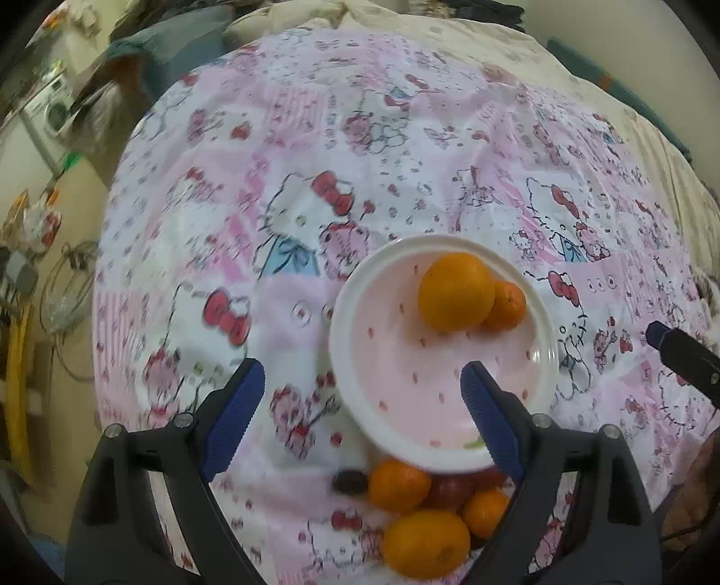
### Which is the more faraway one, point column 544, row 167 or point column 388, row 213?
point column 544, row 167

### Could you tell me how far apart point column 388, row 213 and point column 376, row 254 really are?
6 centimetres

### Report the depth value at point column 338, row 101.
34 centimetres

